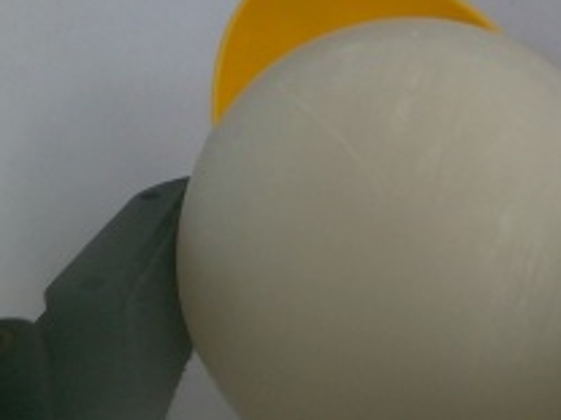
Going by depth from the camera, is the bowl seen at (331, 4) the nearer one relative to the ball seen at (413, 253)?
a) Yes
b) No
b)
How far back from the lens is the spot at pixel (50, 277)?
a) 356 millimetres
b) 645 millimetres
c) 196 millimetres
c)
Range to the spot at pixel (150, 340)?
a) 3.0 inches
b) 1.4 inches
a)
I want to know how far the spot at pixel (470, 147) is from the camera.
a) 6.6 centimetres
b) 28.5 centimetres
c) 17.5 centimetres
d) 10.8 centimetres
a)
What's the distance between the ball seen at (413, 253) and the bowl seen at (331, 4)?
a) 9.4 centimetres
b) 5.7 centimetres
a)
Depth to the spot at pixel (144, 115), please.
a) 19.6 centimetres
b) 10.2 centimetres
a)
